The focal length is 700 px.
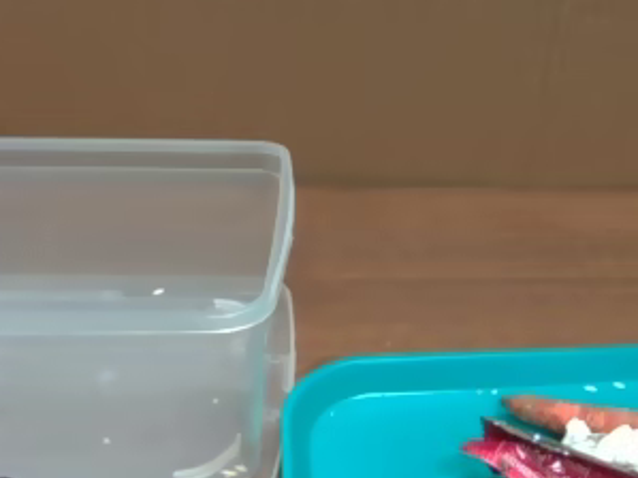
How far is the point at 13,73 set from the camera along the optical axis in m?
0.592

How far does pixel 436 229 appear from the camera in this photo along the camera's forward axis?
54.8 cm

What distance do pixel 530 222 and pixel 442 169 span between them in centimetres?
10.0

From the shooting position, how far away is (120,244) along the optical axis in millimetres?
435

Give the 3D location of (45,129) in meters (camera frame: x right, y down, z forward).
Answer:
(-0.232, -0.093, 0.613)

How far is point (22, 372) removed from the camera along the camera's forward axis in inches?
10.33

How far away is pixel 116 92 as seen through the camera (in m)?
0.597

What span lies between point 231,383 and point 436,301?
216mm

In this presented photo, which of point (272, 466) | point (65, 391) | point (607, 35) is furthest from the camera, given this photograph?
point (607, 35)

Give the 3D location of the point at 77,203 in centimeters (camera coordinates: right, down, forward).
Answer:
(-14.2, -2.0, 42.3)

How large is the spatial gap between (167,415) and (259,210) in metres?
0.162

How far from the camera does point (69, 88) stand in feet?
1.957

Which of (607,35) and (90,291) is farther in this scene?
(607,35)

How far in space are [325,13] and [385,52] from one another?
2.24 inches

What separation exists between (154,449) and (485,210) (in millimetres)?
373

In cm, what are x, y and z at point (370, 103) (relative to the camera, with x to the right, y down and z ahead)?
(4.5, -11.5, 59.6)

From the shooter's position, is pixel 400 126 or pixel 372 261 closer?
pixel 372 261

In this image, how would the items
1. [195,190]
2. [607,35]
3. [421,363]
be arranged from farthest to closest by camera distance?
[607,35]
[195,190]
[421,363]

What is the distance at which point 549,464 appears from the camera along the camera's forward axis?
0.272 m

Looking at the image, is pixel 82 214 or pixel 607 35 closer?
pixel 82 214

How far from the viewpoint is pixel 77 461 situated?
299 millimetres

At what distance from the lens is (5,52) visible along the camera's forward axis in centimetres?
58.4

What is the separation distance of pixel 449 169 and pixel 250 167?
272mm
